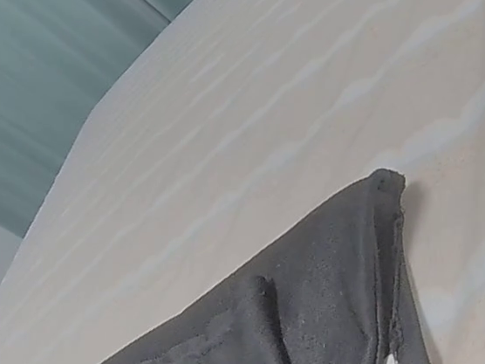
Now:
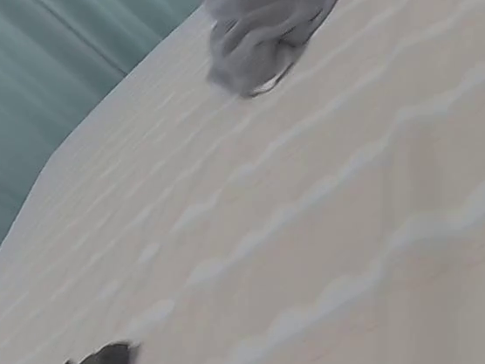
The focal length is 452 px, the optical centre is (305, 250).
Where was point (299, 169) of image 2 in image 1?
out of view
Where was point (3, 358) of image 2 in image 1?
[81, 291]
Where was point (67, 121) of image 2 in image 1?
[107, 78]
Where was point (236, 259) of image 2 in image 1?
out of view
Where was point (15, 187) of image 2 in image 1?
[50, 152]
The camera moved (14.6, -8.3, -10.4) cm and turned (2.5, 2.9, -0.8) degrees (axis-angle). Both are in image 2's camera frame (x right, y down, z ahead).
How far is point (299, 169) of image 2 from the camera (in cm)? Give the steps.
In image 1: out of view, so can't triangulate
Depth: about 27.6 cm
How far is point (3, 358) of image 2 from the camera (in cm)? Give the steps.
In image 1: (81, 291)
Lens distortion: too large to triangulate
Depth: about 50.4 cm
